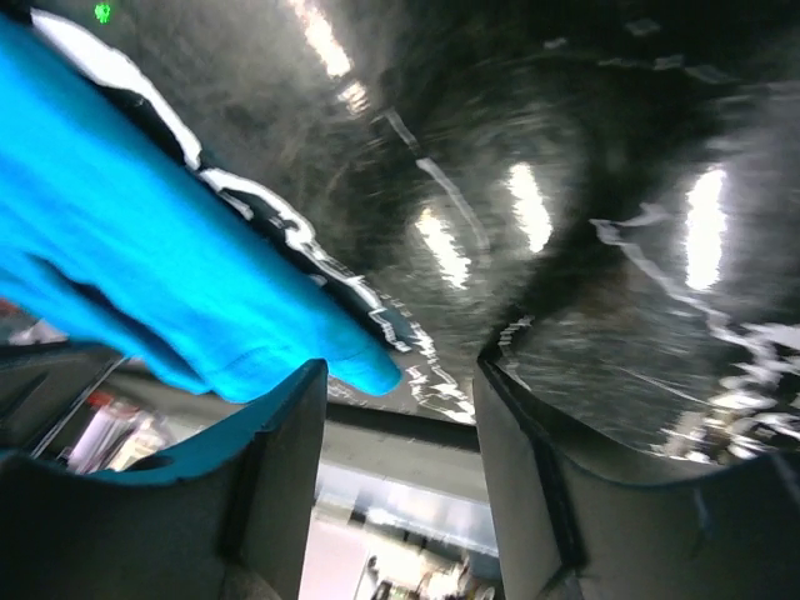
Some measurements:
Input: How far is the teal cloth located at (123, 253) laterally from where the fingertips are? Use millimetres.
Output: 85 millimetres to the left, approximately.
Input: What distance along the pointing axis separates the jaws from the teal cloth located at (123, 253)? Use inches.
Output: Close to 1.1 inches.
